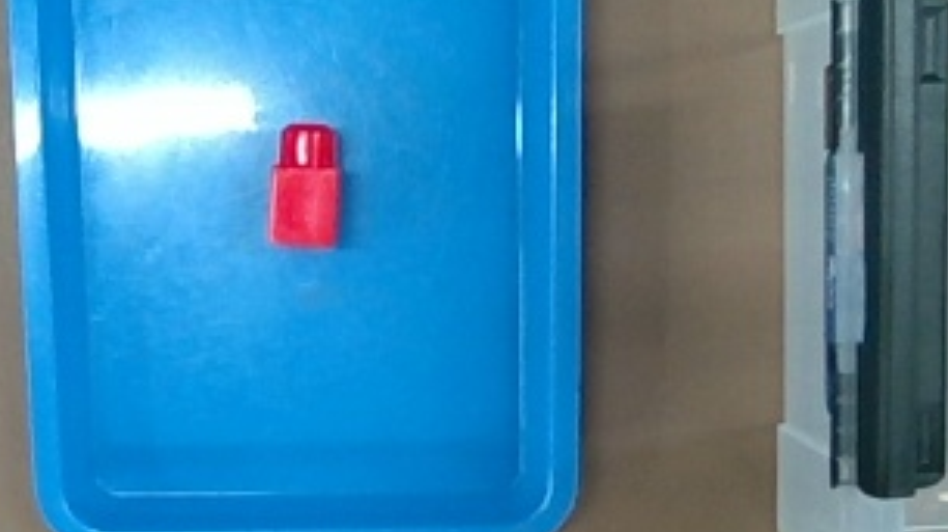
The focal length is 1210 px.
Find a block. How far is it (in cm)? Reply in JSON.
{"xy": [306, 191], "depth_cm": 55.6}
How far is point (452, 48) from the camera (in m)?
0.58
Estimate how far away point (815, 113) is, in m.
0.55
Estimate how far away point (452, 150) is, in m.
0.59
